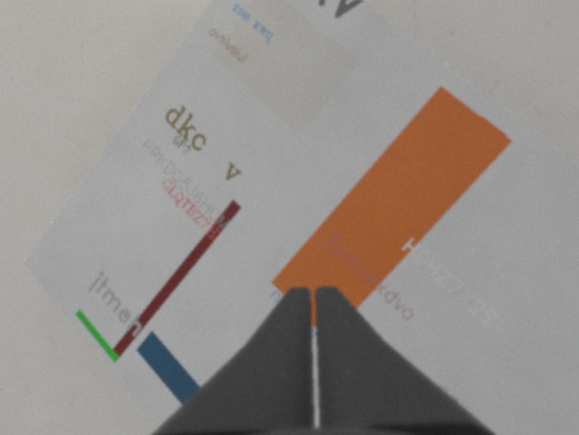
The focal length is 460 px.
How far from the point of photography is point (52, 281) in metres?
0.197

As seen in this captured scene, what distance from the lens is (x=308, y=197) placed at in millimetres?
159

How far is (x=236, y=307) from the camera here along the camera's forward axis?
0.166m

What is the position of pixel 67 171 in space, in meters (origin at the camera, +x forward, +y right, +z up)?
(0.247, -0.115, 0.023)

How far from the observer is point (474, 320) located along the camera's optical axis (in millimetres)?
136

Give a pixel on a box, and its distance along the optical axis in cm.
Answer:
[381,214], 14.9 cm

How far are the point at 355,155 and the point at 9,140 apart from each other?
8.16 inches

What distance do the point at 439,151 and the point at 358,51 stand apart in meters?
0.044

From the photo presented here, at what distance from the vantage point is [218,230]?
0.170 m

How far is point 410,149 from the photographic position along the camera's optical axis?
147 mm

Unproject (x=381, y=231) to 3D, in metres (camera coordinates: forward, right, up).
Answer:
(0.148, 0.030, -0.005)

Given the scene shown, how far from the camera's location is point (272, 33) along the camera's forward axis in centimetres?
16.8

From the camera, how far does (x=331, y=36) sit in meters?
0.160
